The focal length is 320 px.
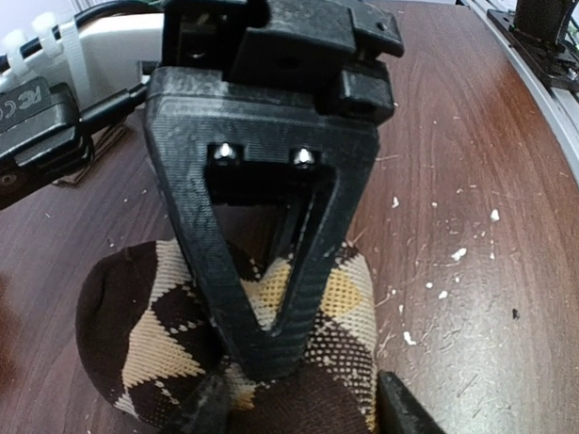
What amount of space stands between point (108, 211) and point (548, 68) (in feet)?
1.227

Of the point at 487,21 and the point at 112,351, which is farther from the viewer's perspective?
the point at 487,21

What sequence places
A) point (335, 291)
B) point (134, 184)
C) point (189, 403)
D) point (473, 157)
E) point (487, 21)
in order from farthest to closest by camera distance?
point (487, 21), point (134, 184), point (473, 157), point (335, 291), point (189, 403)

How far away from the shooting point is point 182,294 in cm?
10.4

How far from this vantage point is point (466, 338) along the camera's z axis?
0.344ft

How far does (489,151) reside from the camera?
162 millimetres

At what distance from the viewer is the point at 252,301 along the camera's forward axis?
9.1 centimetres

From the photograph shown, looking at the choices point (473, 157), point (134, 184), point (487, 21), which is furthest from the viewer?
point (487, 21)

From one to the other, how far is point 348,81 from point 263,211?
9.6 cm

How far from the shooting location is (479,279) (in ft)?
0.388

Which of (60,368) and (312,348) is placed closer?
(312,348)

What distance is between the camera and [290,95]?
78mm

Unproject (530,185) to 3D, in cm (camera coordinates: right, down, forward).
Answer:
(13.4, -1.8, 14.1)

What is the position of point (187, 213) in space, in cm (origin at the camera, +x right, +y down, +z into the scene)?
(-2.4, -0.1, 7.2)

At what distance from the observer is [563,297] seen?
0.335 ft

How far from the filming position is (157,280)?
11.1 centimetres

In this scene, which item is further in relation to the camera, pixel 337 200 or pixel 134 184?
pixel 134 184

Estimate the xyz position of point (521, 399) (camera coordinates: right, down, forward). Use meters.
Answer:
(0.088, 0.069, 0.084)

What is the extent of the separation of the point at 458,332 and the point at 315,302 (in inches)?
2.64

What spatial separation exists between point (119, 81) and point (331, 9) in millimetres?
71

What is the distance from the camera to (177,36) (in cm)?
6.6

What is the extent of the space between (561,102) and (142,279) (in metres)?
0.311

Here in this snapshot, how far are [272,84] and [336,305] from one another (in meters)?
0.065
